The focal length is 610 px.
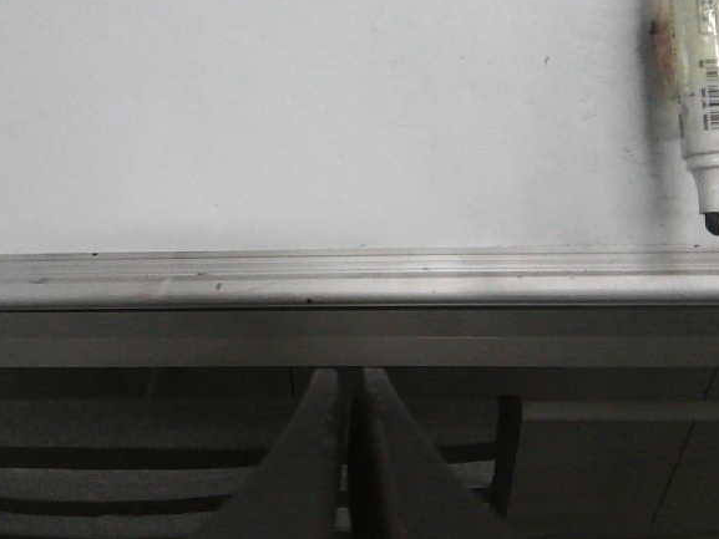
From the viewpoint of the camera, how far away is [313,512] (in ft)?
0.229

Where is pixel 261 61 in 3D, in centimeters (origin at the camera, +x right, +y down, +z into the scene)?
(-3.7, -7.8, 22.7)

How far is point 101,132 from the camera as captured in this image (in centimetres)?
23.0

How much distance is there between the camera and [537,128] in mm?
222

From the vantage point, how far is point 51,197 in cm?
23.1

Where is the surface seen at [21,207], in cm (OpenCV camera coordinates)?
(-12.8, -2.4, 23.2)

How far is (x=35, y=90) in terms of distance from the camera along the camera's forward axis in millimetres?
231

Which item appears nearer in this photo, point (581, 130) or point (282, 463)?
point (282, 463)

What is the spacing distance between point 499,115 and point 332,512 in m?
0.182

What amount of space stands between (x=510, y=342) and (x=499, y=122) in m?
0.080

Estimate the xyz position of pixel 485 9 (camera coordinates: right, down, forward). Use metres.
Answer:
(0.046, -0.096, 0.223)

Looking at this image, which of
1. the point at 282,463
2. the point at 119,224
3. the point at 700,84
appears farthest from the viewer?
the point at 119,224

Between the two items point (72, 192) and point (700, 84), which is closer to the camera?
point (700, 84)

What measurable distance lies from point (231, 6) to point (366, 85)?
2.35 inches

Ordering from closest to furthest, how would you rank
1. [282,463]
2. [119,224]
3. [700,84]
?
1. [282,463]
2. [700,84]
3. [119,224]

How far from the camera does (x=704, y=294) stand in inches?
8.58

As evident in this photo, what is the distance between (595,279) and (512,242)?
0.031 m

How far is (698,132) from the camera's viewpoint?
0.690 feet

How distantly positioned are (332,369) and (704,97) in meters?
0.161

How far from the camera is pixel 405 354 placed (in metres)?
0.228

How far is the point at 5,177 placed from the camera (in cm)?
23.2

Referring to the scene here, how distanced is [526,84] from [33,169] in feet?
0.614
